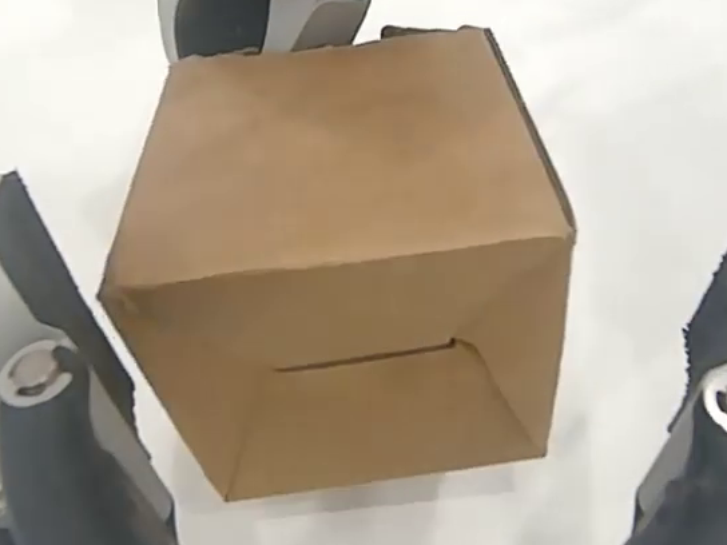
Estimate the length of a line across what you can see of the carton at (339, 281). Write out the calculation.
Actual span: about 10.8 cm
Endpoints: (312, 50), (364, 484)
Span in pixels = sqrt((364 - 312)^2 + (484 - 50)^2) = 437 px
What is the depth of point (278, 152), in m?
0.134
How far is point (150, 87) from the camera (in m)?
0.288
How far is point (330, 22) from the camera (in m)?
0.165
